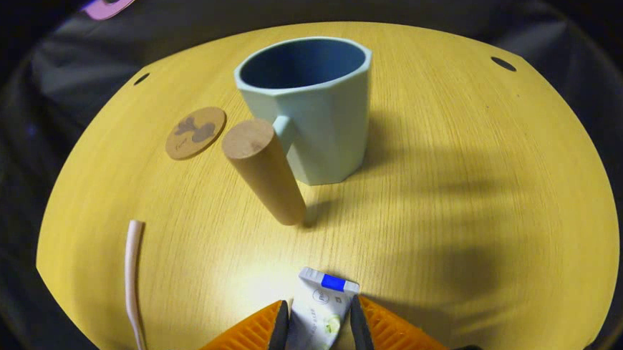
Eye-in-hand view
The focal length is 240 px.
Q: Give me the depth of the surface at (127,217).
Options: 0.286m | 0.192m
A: 0.192m
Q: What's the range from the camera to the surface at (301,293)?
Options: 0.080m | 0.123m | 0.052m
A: 0.123m
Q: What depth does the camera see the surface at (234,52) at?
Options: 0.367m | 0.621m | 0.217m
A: 0.367m
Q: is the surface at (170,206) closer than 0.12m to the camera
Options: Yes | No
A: No
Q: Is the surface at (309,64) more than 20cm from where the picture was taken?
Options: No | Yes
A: No
